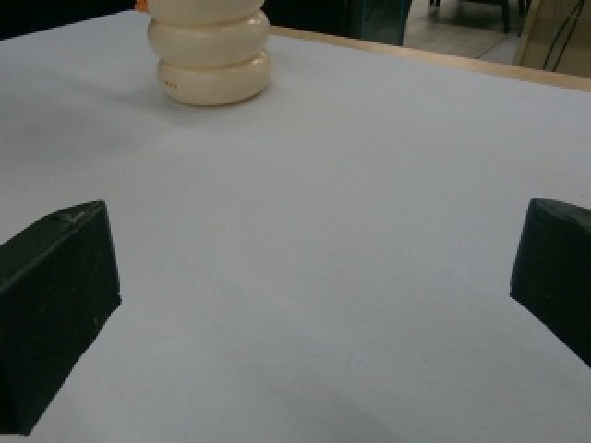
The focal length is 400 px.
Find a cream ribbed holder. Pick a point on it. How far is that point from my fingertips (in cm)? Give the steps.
Where the fingertips would meet: at (317, 244), depth ≈ 11.2 cm
Cream ribbed holder: at (209, 34), depth ≈ 30.4 cm
Forward = object depth - fingertip depth = 30.4 - 11.2 = 19.2 cm
Right of the fingertips ≈ -6.7 cm
Down from the fingertips ≈ -14.9 cm
Distance = sqrt(forward^2 + right^2 + down^2) = sqrt(19.2^2 + (-6.7)^2 + (-14.9)^2) = 25.2 cm
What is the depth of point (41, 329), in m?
0.07
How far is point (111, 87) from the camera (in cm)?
39.2
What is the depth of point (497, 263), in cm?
18.7
